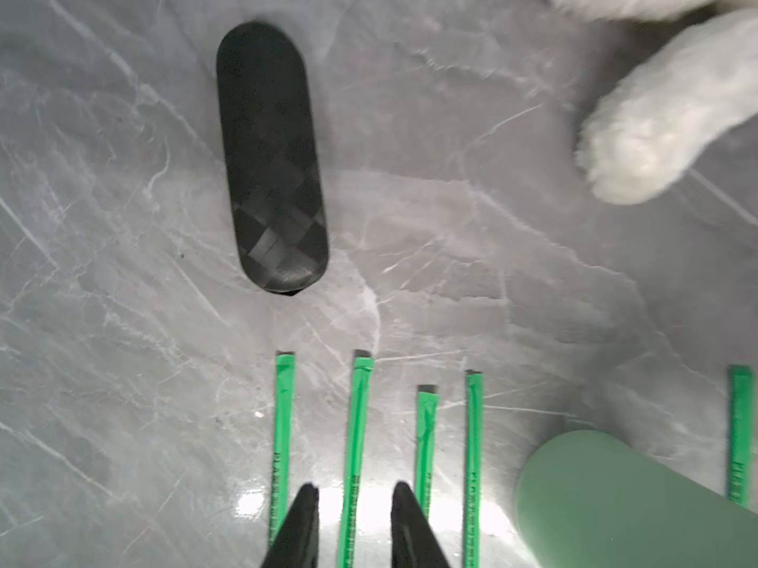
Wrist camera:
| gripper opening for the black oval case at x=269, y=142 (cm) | 5.7 |
